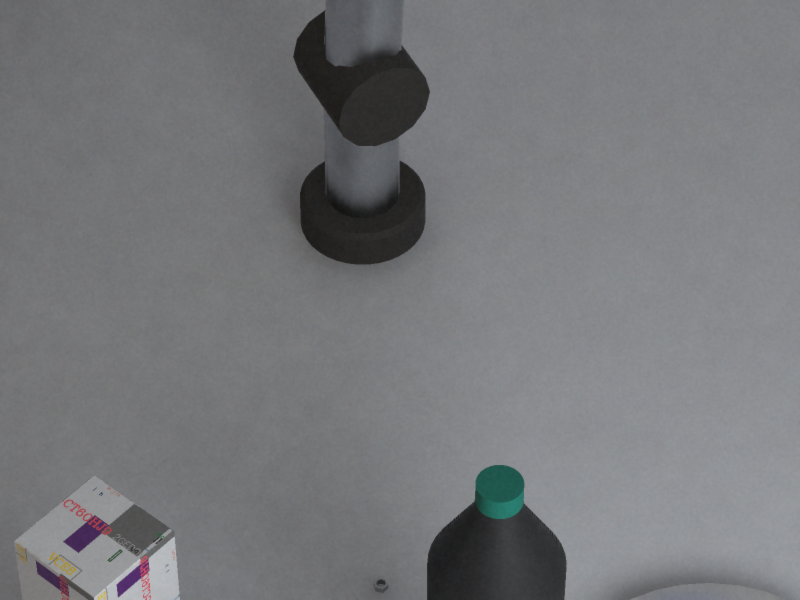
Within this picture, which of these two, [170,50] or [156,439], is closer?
[156,439]

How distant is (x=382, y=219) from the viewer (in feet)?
8.004

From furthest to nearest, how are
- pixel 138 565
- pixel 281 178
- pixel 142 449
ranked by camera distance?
pixel 281 178
pixel 142 449
pixel 138 565

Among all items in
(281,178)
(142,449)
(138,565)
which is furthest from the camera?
(281,178)

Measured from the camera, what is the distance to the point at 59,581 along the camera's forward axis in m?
1.990

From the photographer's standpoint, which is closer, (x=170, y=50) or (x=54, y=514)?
(x=54, y=514)

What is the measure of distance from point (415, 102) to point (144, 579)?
1.673 feet

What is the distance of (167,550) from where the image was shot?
2.014 meters

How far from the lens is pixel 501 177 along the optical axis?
2521mm

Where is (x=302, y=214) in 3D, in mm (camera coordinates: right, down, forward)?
(-77, -68, 2457)

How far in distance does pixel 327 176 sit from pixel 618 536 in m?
0.385

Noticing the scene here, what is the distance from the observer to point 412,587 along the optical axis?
2235mm

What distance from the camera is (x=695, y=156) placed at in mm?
2538

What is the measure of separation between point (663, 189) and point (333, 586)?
482 mm

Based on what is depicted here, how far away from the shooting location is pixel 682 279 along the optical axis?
2.443 metres

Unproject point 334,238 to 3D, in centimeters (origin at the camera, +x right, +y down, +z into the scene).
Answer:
(-5.1, -4.8, 243.4)

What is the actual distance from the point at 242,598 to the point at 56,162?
0.478 meters

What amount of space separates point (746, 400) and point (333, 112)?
0.382 meters

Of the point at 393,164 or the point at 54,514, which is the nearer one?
the point at 54,514

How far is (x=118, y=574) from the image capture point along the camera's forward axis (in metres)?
1.983

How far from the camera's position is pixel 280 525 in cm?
227.4

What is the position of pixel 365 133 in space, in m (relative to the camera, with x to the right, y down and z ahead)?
(-0.026, -0.126, 2.352)

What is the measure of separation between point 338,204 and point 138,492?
29.8 centimetres
